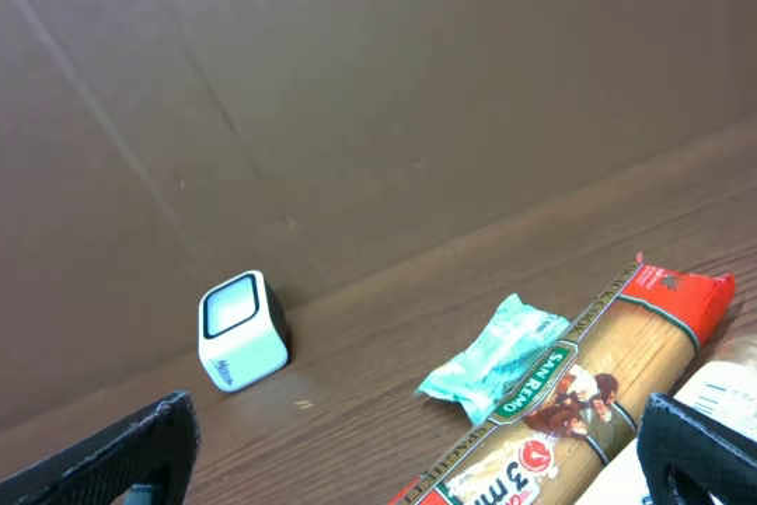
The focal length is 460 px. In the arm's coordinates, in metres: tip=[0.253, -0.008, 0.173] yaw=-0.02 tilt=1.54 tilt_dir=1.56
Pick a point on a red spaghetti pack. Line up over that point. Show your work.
Red spaghetti pack: at (604, 386)
Spot straight below the gripper: below the image
Offset right in the image: about 0.054 m
Offset up in the image: about 0.140 m
Image right, in the arm's axes = (cos(yaw), sin(yaw)) = (cos(-0.02), sin(-0.02)) = (1.000, -0.020)
Image up, in the arm's axes = (-sin(yaw), cos(yaw)) = (0.020, 1.000)
Move = offset right * image right + offset up * image up = 0.054 * (1.000, -0.020) + 0.140 * (0.020, 1.000) = (0.057, 0.139) m
Goal = tip + move = (0.253, -0.008) + (0.057, 0.139) = (0.310, 0.131) m
Distance to move = sqrt(0.057^2 + 0.139^2) = 0.150 m
Lined up before moving (within 0.02 m)? 0.150 >= 0.02, so no
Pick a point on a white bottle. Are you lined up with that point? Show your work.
White bottle: at (750, 379)
Spot straight below the gripper: below the image
Offset right in the image: about 0.120 m
Offset up in the image: about 0.107 m
Image right, in the arm's axes = (cos(yaw), sin(yaw)) = (cos(-0.02), sin(-0.02)) = (1.000, -0.020)
Image up, in the arm's axes = (-sin(yaw), cos(yaw)) = (0.020, 1.000)
Move = offset right * image right + offset up * image up = 0.120 * (1.000, -0.020) + 0.107 * (0.020, 1.000) = (0.122, 0.105) m
Goal = tip + move = (0.253, -0.008) + (0.122, 0.105) = (0.375, 0.097) m
Distance to move = sqrt(0.122^2 + 0.105^2) = 0.161 m
Lined up (within 0.02 m)? 0.161 >= 0.02, so no
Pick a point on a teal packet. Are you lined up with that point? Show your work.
Teal packet: at (502, 355)
Spot straight below the gripper: below the image
Offset right in the image: about -0.003 m
Offset up in the image: about 0.215 m
Image right, in the arm's axes = (cos(yaw), sin(yaw)) = (cos(-0.02), sin(-0.02)) = (1.000, -0.020)
Image up, in the arm's axes = (-sin(yaw), cos(yaw)) = (0.020, 1.000)
Move = offset right * image right + offset up * image up = -0.003 * (1.000, -0.020) + 0.215 * (0.020, 1.000) = (0.001, 0.215) m
Goal = tip + move = (0.253, -0.008) + (0.001, 0.215) = (0.254, 0.207) m
Distance to move = sqrt(0.001^2 + 0.215^2) = 0.215 m
Lined up (within 0.02 m)? 0.215 >= 0.02, so no
